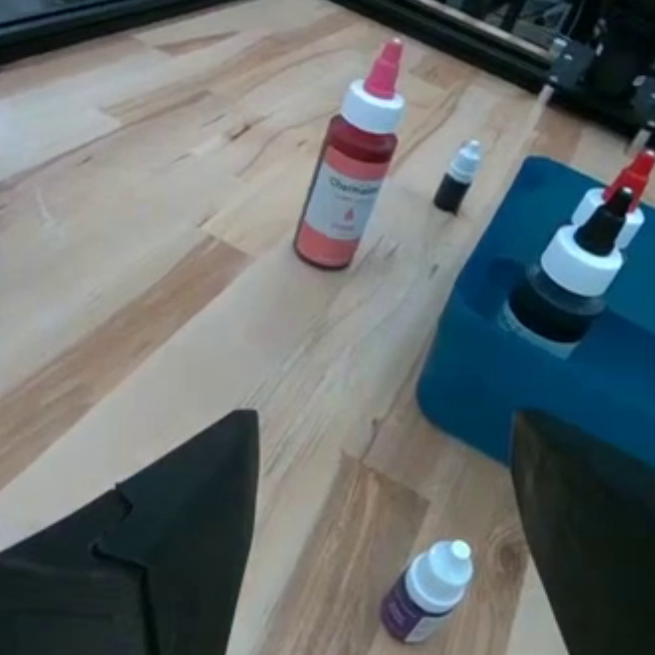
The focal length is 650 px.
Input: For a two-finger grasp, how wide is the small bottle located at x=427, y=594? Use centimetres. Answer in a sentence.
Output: From the image, the width of the small bottle located at x=427, y=594 is estimated at 1.7 cm.
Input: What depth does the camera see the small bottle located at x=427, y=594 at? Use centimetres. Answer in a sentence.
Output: From where the picture was taken, the small bottle located at x=427, y=594 is about 19.7 cm away.
